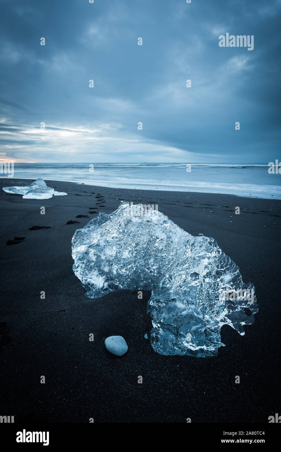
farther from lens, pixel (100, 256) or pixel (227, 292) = pixel (100, 256)
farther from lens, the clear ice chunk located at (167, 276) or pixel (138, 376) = the clear ice chunk located at (167, 276)
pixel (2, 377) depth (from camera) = 0.68 m
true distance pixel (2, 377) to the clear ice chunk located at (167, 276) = 0.61 m
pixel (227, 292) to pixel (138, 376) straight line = 0.42 m
